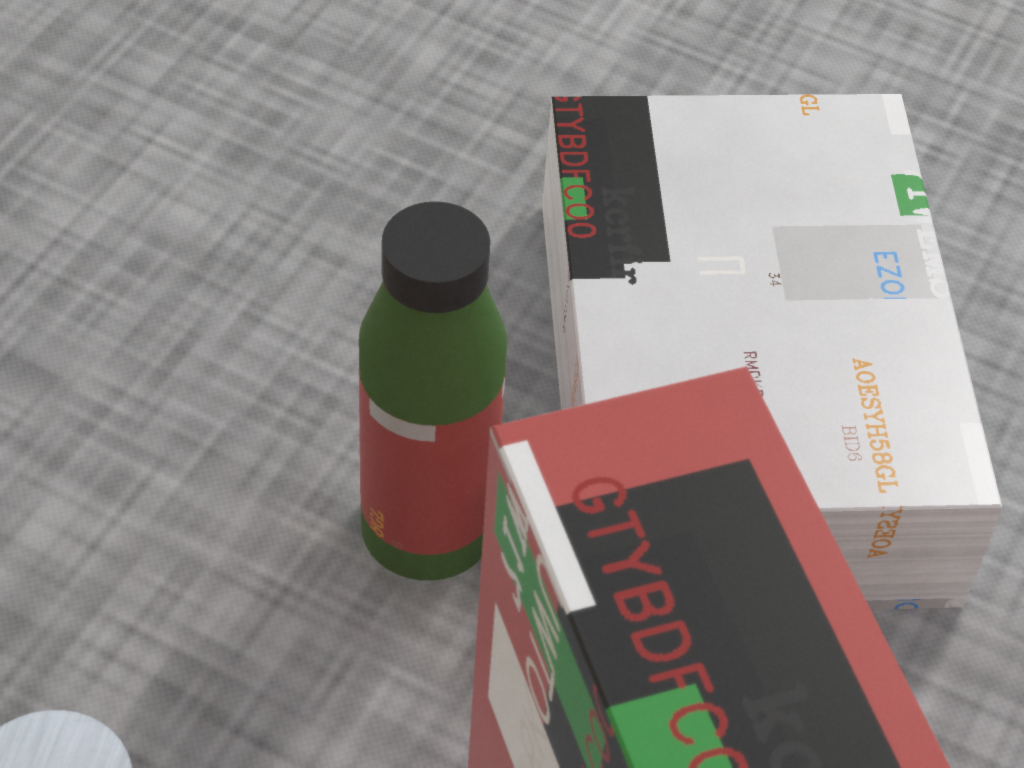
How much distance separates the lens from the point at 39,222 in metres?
0.78

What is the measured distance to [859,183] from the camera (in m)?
0.73

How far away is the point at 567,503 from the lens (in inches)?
17.64

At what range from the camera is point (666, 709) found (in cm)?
41.9

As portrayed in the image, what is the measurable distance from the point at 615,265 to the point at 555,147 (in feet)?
0.20

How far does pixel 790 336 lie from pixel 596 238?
7.2 cm

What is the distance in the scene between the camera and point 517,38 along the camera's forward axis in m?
0.85

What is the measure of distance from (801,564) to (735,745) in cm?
4.5

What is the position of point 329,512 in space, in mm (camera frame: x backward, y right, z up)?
(-702, -59, -42)

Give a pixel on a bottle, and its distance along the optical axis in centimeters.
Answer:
(429,393), 61.2 centimeters

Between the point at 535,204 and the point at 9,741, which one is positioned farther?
the point at 535,204

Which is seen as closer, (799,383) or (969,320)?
(799,383)

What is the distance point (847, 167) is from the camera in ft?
2.40

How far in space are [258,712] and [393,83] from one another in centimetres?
27.8

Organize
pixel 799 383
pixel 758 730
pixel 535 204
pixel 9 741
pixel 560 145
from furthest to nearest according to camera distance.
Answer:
pixel 535 204 > pixel 560 145 > pixel 799 383 > pixel 758 730 > pixel 9 741

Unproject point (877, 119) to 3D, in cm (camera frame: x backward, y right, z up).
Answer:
(-74.6, 12.7, 9.2)

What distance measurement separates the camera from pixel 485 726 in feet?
1.78

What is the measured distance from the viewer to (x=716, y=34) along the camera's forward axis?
85.4 cm
